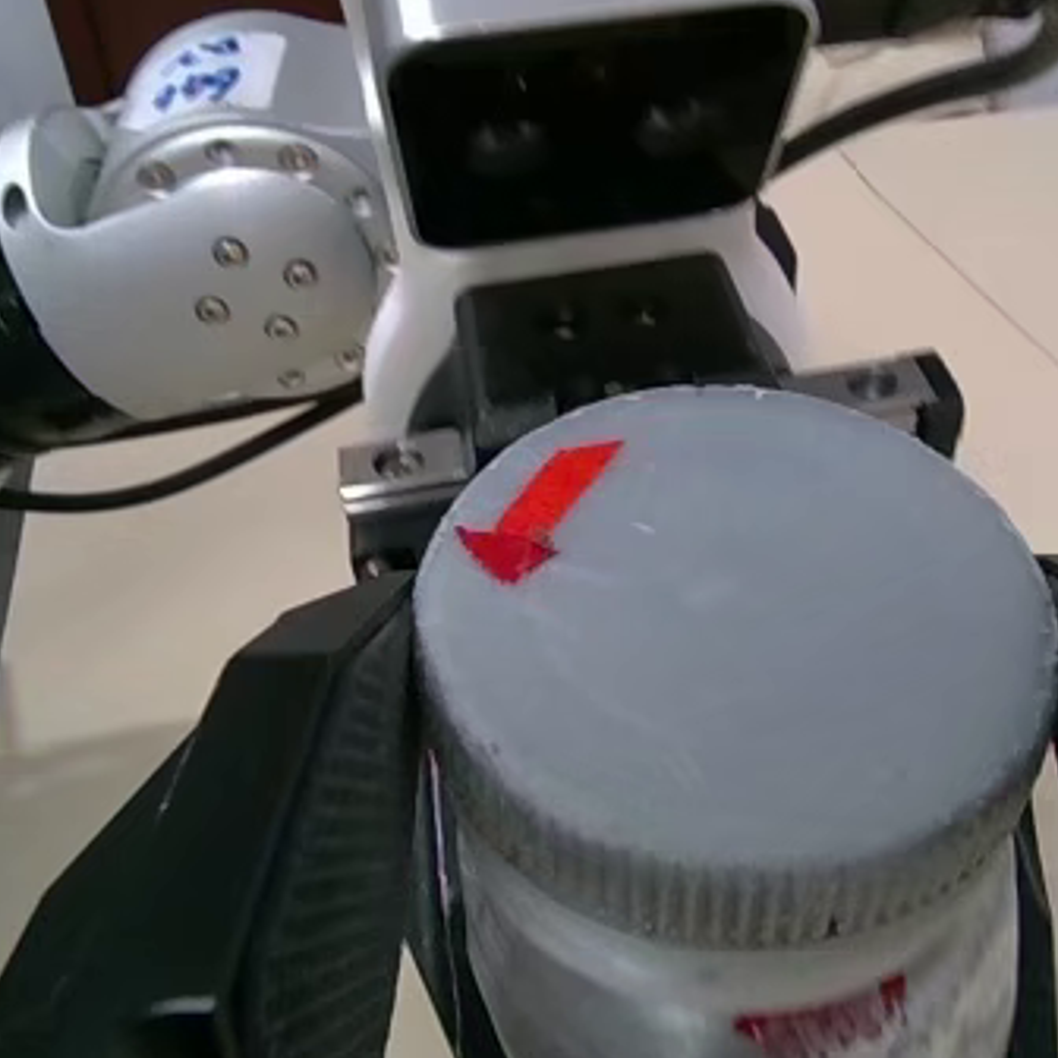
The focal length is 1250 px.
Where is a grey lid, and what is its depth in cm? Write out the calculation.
Position in the image: (750, 719)
Endpoints: (423, 667), (1056, 667)
Apparent size = 1056 - 423 = 633 px
Actual size: about 4.6 cm
Depth = focal length * actual size / apparent size = 1250 * 4.6 / 633 = 9.1 cm
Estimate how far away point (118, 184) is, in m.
0.21
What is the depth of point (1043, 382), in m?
0.50
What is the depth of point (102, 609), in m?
0.39
